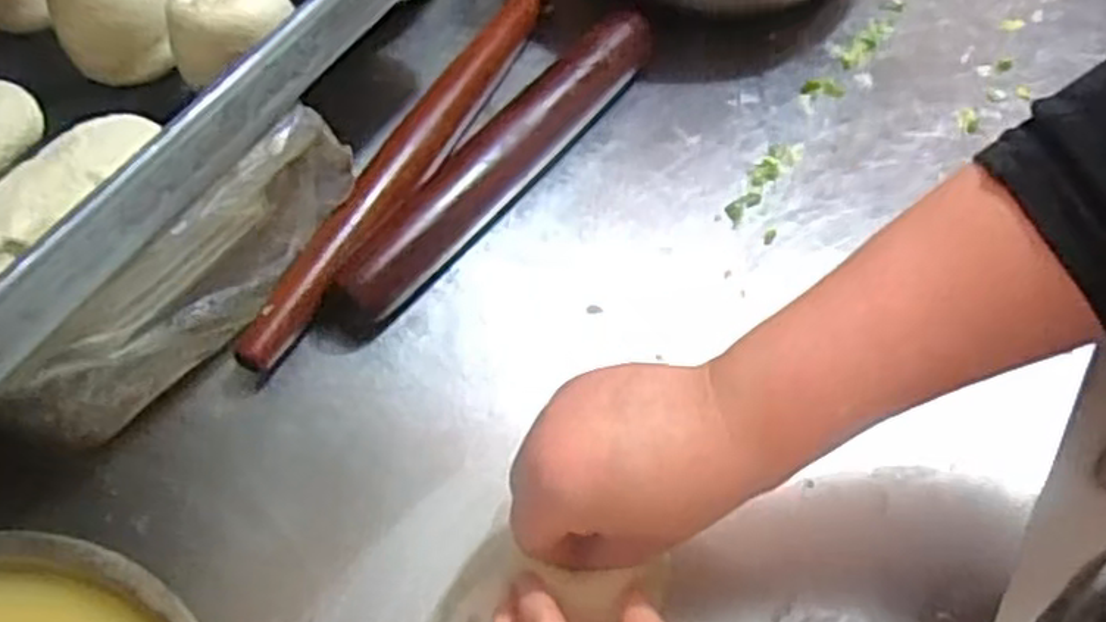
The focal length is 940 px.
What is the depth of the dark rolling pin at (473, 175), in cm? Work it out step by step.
Endpoints: (340, 325), (646, 20)
Actual span ≈ 25.2 cm
Apparent span = sqrt((646 - 340)^2 + (325 - 20)^2) = 432 px
Distance from the camera = focal length * actual span / apparent span = 940 * 25.2 / 432 = 54.8 cm
